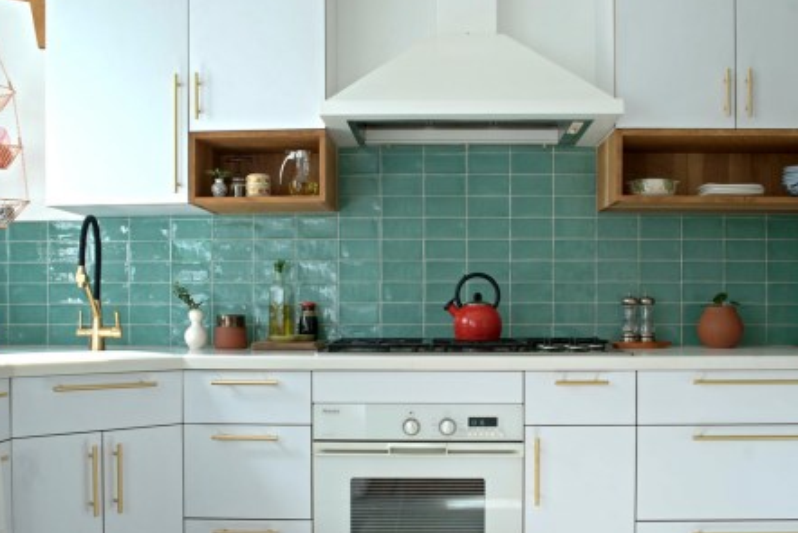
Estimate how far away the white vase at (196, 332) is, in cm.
264.5
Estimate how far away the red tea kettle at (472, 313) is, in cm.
264.5
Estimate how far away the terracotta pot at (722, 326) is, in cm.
273.4
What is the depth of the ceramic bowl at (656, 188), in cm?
261.9
